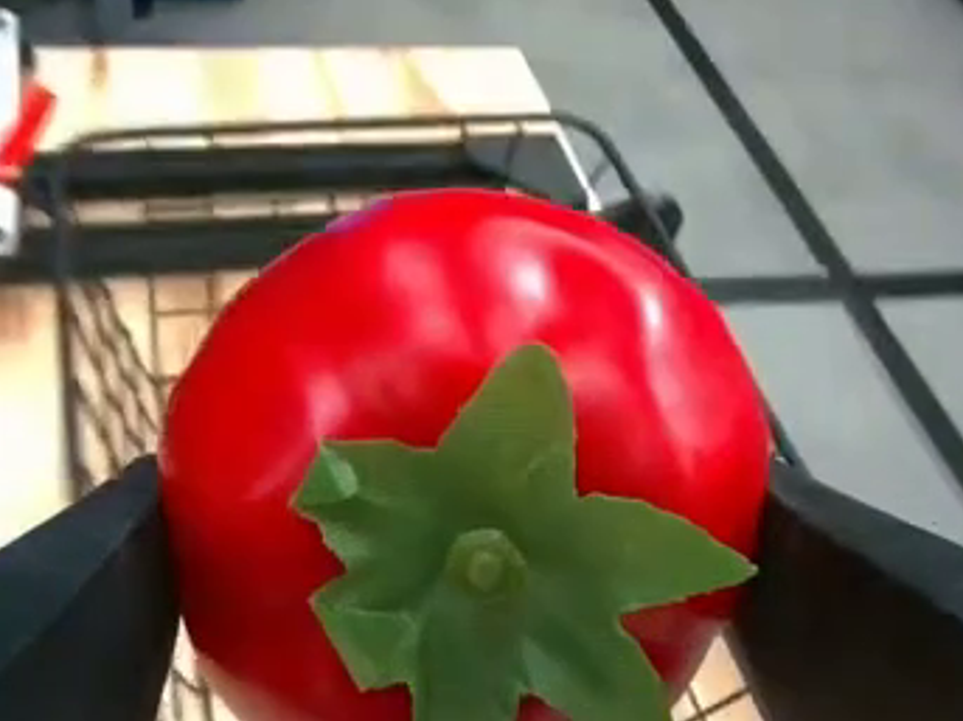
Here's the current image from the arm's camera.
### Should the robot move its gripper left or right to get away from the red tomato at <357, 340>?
right

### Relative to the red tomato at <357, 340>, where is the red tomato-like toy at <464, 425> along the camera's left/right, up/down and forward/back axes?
10 mm to the right, 7 mm down, 5 mm back

